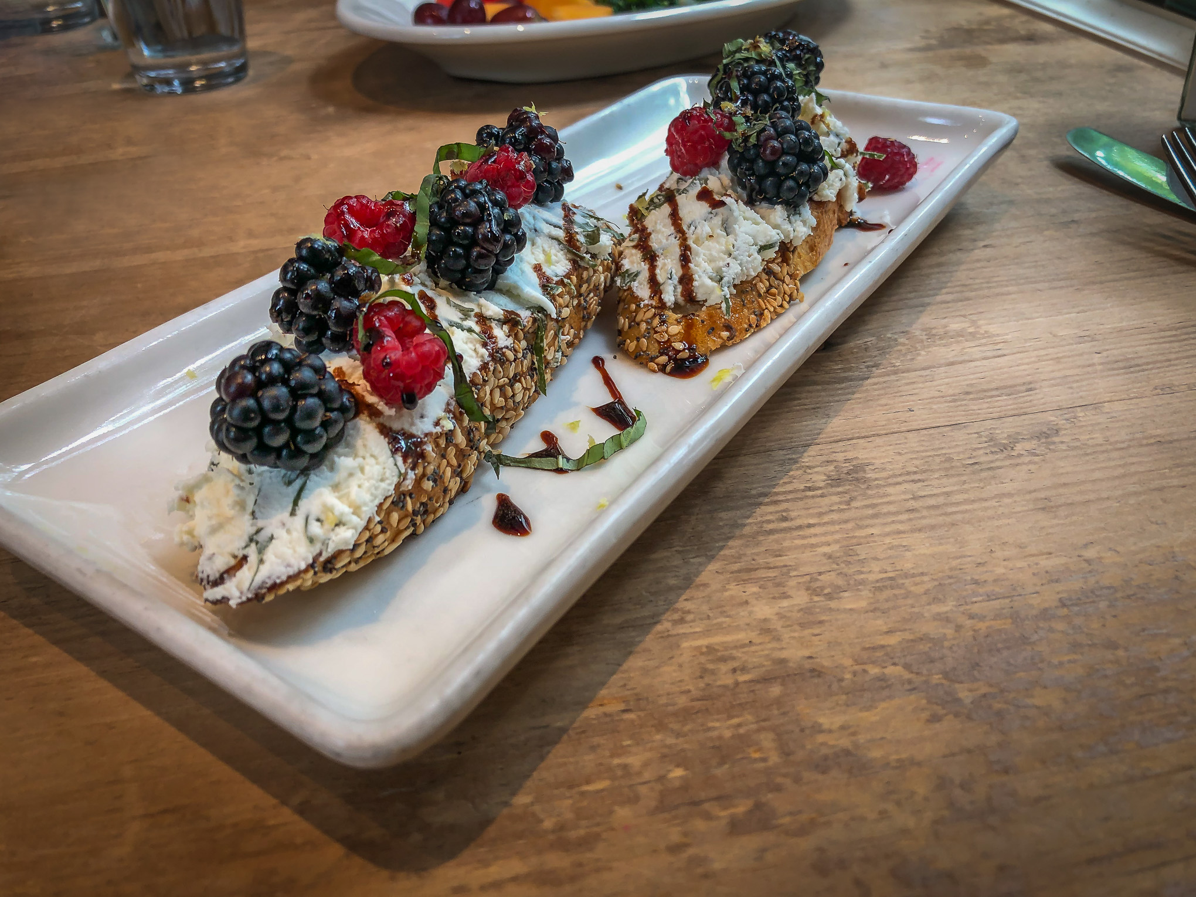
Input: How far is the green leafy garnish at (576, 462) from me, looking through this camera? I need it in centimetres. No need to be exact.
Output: 22 centimetres
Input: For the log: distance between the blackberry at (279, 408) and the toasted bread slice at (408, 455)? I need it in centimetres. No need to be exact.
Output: 3 centimetres
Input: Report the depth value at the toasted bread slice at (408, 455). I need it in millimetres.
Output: 202 millimetres
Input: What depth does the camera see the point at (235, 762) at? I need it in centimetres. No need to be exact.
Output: 18 centimetres
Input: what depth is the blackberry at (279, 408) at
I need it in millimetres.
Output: 180 millimetres
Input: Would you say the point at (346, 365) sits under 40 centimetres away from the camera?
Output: yes
